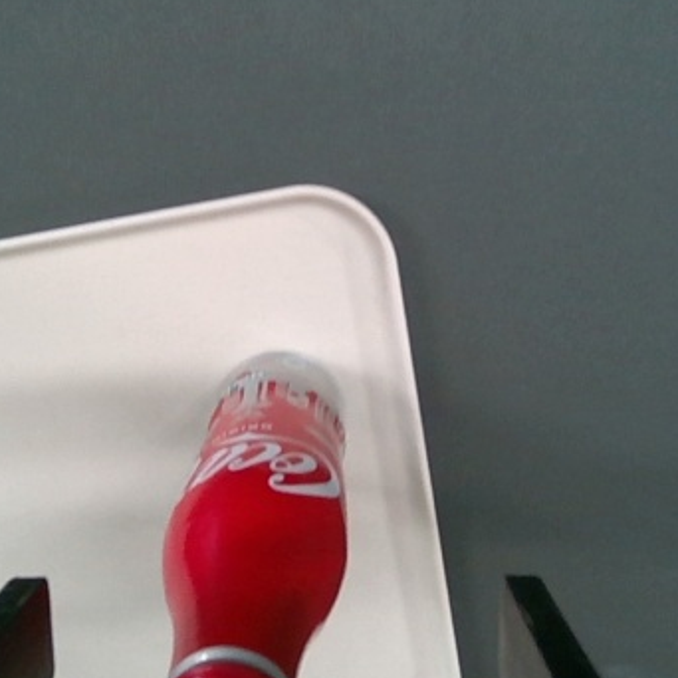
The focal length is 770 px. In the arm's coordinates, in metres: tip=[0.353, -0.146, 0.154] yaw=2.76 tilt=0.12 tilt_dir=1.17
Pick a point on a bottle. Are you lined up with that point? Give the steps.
Bottle: pixel (256, 530)
Where the gripper would land: (275, 523)
Error right in the image ≈ -0.005 m
Error up in the image ≈ 0.000 m
Image right, in the arm's axes = (cos(yaw), sin(yaw)) = (cos(2.76), sin(2.76)) = (-0.928, 0.372)
Image up, in the arm's axes = (-sin(yaw), cos(yaw)) = (-0.372, -0.928)
Move = error right × image right + error up × image up = -0.005 × (-0.928, 0.372) + 0.000 × (-0.372, -0.928) = (0.005, -0.002) m
New position = tip + move = (0.353, -0.146) + (0.005, -0.002) = (0.358, -0.148) m
Length of the move = √(0.005² + (-0.002)²) = 0.005 m
Lined up (within 0.02 m)? 0.005 < 0.02, so yes
